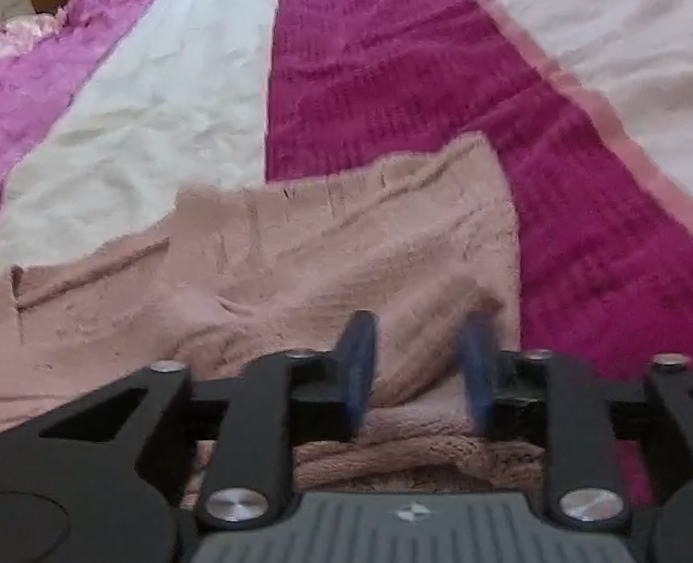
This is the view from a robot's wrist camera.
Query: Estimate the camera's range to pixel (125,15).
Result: About 97.8 centimetres
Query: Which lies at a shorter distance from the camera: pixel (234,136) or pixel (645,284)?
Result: Pixel (645,284)
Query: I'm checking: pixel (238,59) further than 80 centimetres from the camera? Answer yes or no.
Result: No
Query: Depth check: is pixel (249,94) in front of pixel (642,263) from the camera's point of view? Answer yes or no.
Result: No
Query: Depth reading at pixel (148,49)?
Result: About 69.1 centimetres
